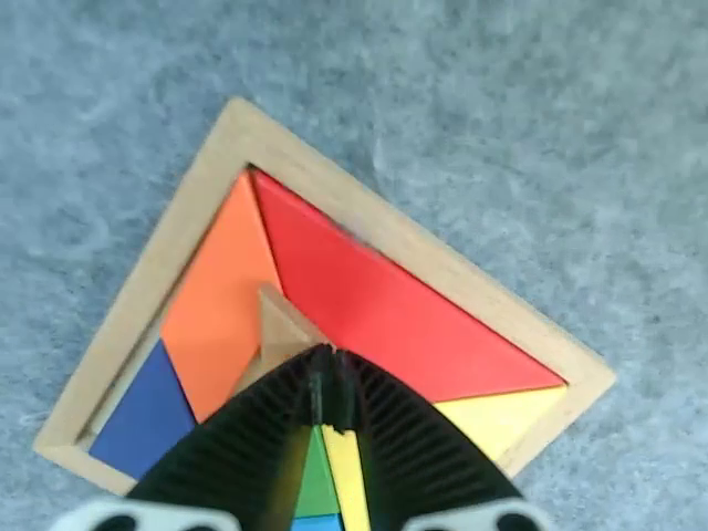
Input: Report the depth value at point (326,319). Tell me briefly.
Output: In camera coordinates, point (326,319) has a depth of 12.8 cm.
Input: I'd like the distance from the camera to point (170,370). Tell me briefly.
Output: The depth of point (170,370) is 13.5 cm.
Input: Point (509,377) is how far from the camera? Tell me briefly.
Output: The camera's distance to point (509,377) comes out to 13.3 cm.
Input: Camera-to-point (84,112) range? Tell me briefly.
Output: Measured from the camera, point (84,112) is 12.0 cm away.
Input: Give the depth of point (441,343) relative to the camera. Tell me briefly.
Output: In camera coordinates, point (441,343) has a depth of 13.0 cm.
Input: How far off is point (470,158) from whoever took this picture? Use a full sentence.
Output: From the viewpoint of this photo, point (470,158) is 12.2 cm away.
